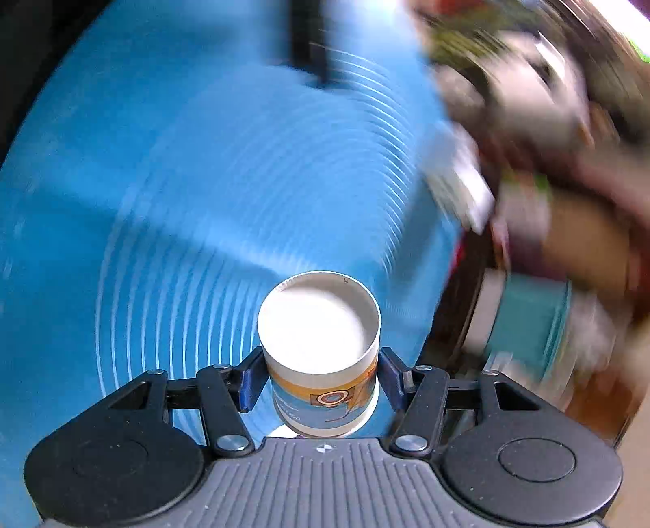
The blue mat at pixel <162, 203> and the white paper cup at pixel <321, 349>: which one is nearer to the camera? The white paper cup is closer to the camera.
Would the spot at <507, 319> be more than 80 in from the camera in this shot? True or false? false
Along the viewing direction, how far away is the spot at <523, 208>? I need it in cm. The camera is 92.6 cm from the spot at <523, 208>.
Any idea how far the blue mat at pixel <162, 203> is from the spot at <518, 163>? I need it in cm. Looks like 133.3 cm.
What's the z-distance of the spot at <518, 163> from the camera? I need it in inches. Maybe 39.8 in.
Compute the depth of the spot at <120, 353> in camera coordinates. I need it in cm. Maybe 14.5 cm.
